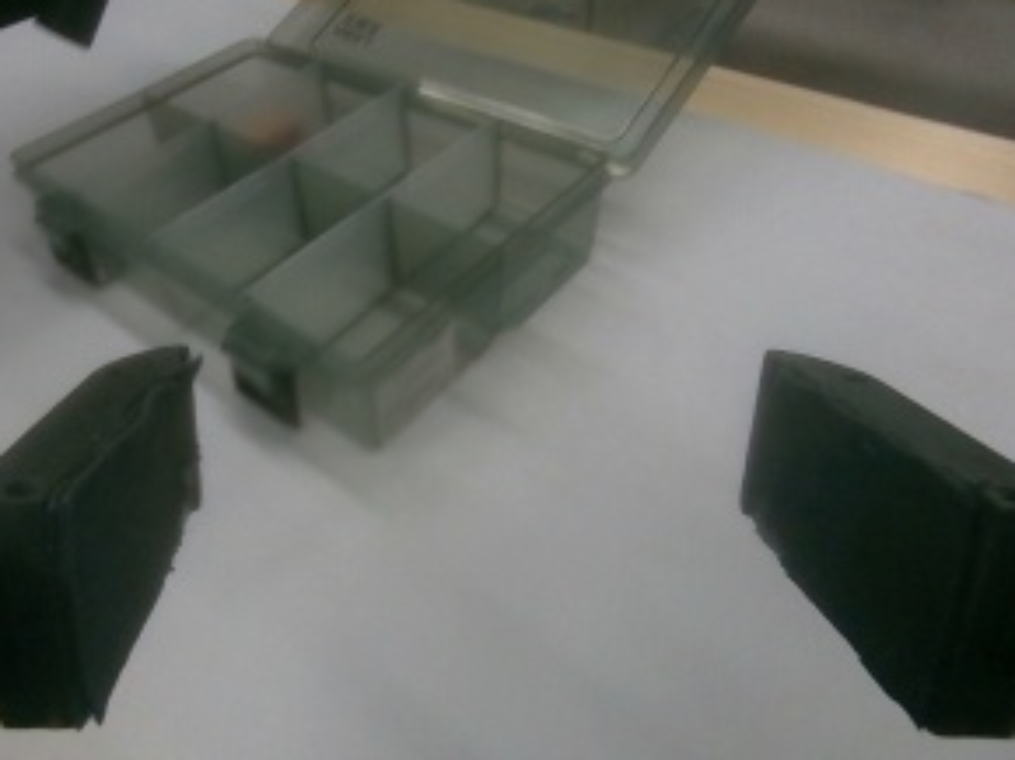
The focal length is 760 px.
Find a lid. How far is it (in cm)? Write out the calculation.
Pixel: (628, 1)
Edges: (285, 45), (719, 45)
Span in pixels = 719 - 285 = 434 px
True span: about 19.0 cm
Distance from the camera = focal length * true span / span in pixels = 760 * 19.0 / 434 = 33.3 cm
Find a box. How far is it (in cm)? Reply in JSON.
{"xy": [337, 190], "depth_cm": 27.2}
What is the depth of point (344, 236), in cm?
24.4
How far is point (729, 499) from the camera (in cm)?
21.3
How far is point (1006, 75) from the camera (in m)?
1.754
